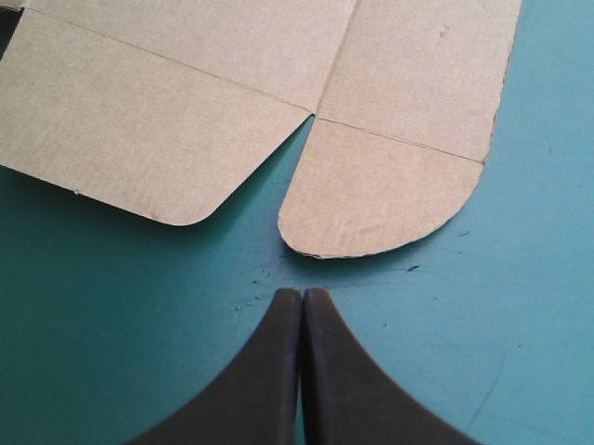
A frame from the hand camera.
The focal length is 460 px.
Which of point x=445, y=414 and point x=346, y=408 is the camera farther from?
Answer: Point x=445, y=414
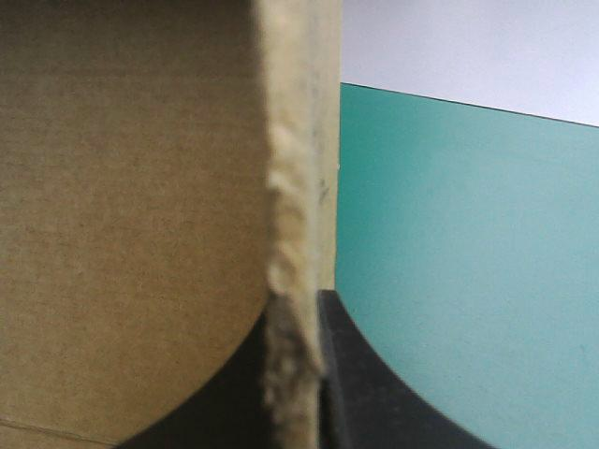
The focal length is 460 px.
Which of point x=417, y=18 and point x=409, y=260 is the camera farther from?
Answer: Point x=417, y=18
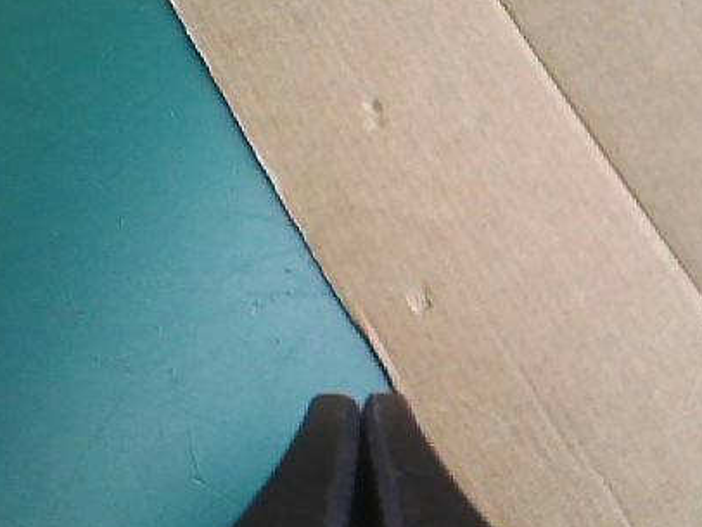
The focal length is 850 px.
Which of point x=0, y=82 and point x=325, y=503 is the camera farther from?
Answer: Point x=0, y=82
